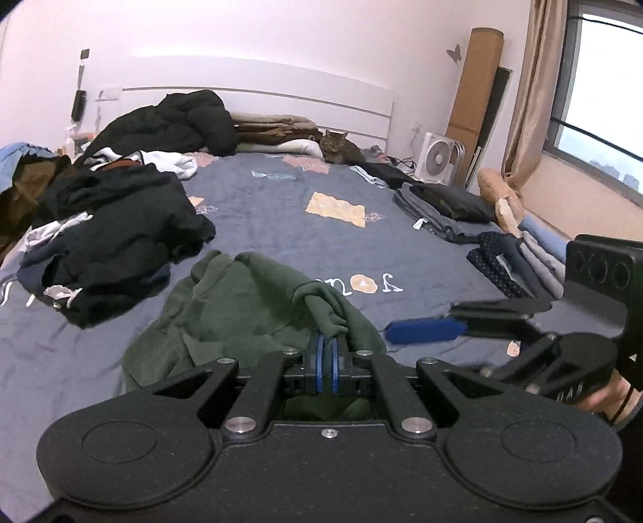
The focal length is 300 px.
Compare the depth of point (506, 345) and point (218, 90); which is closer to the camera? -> Point (506, 345).
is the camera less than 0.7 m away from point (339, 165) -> No.
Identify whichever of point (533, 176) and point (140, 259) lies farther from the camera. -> Point (533, 176).
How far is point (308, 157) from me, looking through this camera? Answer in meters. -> 1.43 m.
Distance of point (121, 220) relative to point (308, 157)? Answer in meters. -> 1.14 m.
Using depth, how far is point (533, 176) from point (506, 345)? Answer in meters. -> 1.51 m.
